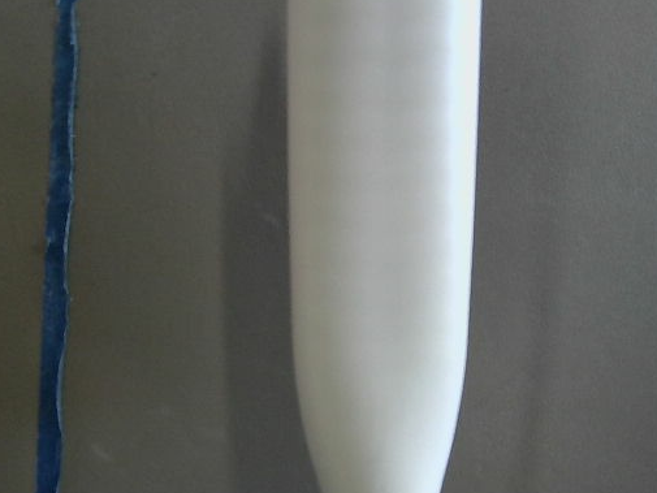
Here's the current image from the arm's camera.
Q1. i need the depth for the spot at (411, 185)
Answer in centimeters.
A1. about 10.4 centimeters

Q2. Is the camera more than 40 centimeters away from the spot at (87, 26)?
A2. no

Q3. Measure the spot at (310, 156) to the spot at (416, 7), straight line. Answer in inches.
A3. about 1.2 inches

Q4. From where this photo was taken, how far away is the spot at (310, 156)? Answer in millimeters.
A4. about 108 millimeters

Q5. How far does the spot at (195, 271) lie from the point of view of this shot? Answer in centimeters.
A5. about 22.0 centimeters

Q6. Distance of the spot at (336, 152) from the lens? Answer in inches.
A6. about 4.1 inches

